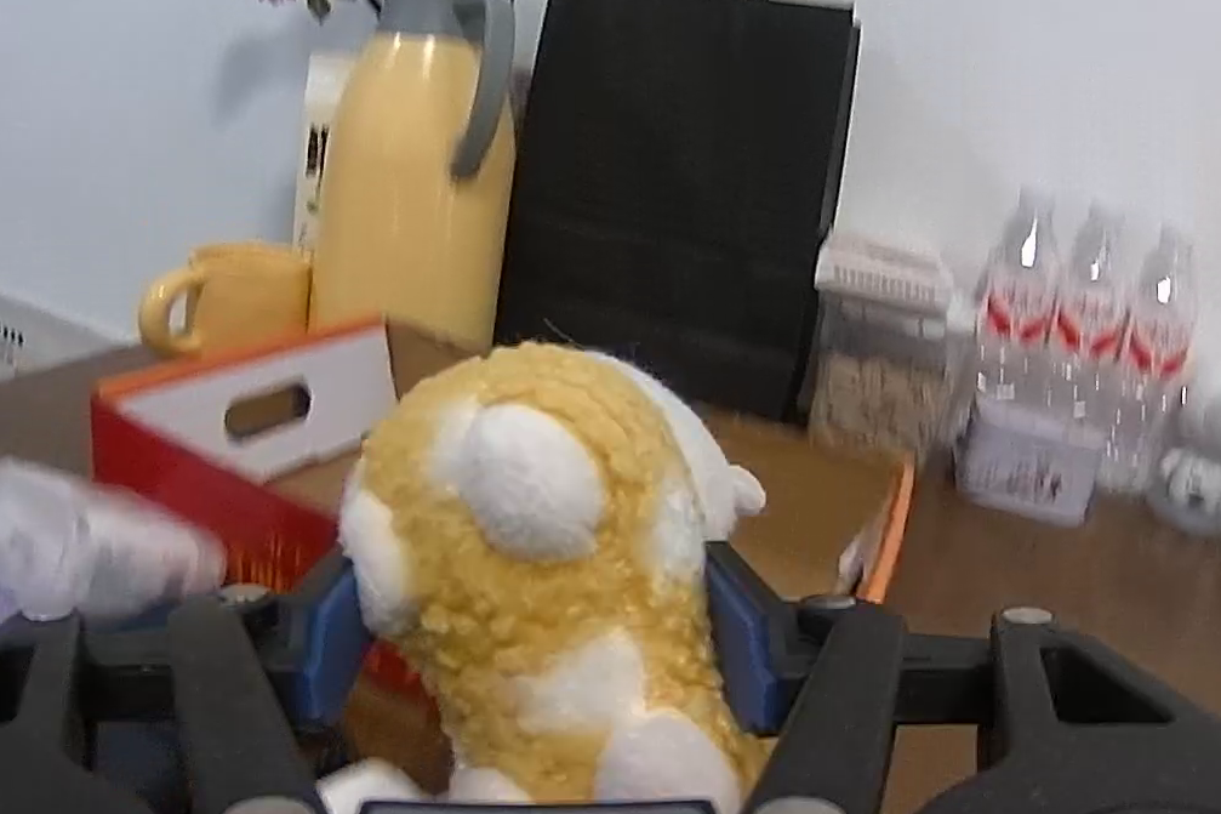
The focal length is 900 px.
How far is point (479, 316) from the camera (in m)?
0.661
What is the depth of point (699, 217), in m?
0.674
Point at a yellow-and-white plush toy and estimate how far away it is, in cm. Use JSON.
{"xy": [532, 511], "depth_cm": 11.5}
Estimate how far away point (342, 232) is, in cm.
62.8
